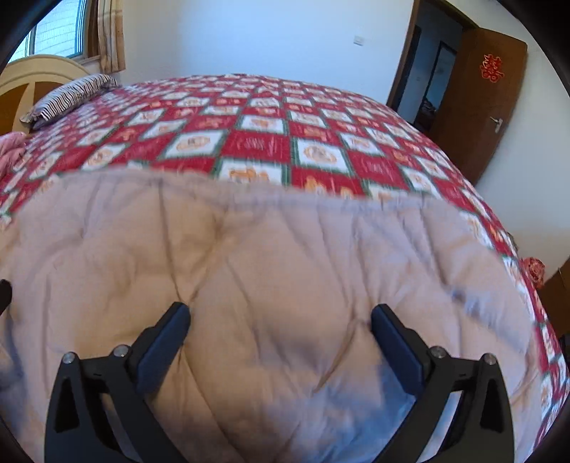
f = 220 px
- Camera-wise, pixel (x=231, y=153) or pixel (x=241, y=131), which is closer?
= pixel (x=231, y=153)
- what is distance between pixel (x=231, y=153) and pixel (x=322, y=75)
Report lengths in centimetres. Digits only.
= 185.4
- What's the camera depth reading for pixel (x=238, y=305)? Report lengths in centimetres. Digits only.
= 10.3
